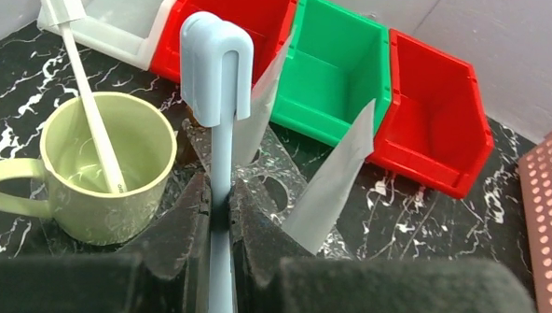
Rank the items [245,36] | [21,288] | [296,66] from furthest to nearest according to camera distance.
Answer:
[296,66], [245,36], [21,288]

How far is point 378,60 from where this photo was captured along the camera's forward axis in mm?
477

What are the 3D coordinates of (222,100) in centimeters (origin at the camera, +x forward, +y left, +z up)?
(10.9, 1.5, 1.5)

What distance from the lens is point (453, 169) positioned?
47.9cm

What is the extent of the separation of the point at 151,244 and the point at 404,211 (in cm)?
40.7

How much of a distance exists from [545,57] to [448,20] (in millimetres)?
134

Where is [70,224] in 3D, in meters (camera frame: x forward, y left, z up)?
(0.265, 0.142, -0.047)

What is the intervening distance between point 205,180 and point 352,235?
11.64 inches

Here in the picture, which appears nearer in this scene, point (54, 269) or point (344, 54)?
point (54, 269)

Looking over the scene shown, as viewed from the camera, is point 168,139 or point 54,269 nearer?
point 54,269

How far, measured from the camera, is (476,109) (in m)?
0.486

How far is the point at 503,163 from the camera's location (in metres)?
0.580

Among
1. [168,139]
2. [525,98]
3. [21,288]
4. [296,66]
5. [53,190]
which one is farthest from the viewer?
[525,98]

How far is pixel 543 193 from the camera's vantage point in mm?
512

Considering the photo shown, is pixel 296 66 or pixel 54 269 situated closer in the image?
pixel 54 269

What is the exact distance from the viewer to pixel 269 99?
27.6cm

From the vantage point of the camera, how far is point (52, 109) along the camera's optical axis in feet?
1.158

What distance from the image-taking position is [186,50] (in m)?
0.105

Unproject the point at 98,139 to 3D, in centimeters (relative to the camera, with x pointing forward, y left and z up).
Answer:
(27.1, 12.5, 1.2)

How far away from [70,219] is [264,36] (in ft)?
1.193

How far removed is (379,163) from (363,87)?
0.101 meters

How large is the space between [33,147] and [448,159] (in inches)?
17.44

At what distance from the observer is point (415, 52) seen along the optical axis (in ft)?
1.725
